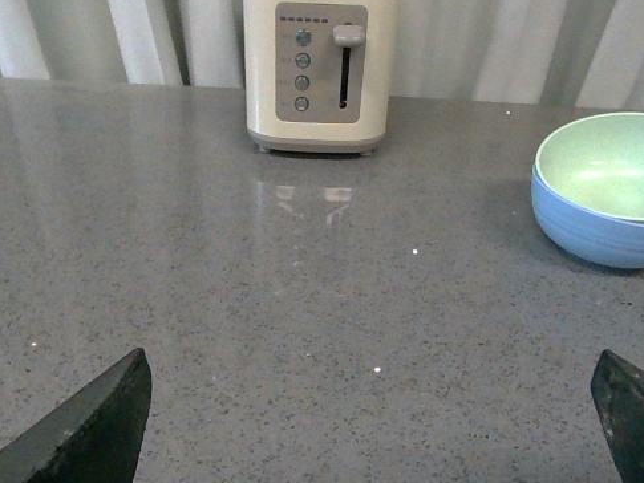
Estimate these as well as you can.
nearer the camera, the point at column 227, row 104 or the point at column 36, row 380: point at column 36, row 380
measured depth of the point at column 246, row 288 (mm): 370
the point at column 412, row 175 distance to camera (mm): 554
